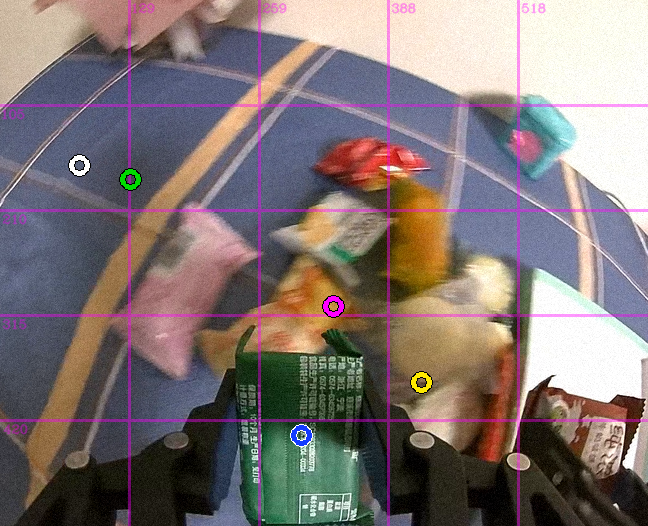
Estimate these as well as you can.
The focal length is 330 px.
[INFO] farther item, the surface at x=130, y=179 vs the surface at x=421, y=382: the surface at x=130, y=179
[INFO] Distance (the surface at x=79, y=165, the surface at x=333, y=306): 298 millimeters
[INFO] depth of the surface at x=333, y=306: 211 millimeters
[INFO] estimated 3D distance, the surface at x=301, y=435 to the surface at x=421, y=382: 139 millimeters
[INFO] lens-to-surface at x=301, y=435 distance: 95 millimeters
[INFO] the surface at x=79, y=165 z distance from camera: 270 millimeters
